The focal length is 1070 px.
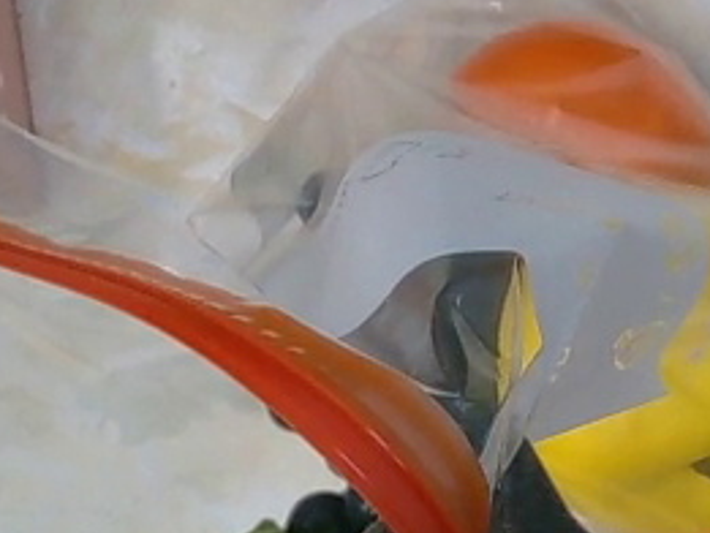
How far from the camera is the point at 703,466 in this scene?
23.4 centimetres

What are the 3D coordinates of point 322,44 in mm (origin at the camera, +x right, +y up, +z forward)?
(-10, 72, 354)

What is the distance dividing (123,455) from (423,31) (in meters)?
0.176

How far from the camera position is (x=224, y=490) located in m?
0.368

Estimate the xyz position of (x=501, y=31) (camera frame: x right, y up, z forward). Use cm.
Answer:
(4.4, 7.1, 31.9)

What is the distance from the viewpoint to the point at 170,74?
36.9 cm

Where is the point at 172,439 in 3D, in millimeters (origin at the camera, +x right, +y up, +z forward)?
(-61, -59, 373)

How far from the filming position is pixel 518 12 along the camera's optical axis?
1.084 feet

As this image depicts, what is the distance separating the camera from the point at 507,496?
0.110 meters

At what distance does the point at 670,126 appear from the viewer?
0.284 meters

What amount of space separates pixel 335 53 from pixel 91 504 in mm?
176

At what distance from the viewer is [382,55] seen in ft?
1.108

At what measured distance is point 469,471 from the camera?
11.8 centimetres

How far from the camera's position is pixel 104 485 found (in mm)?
380
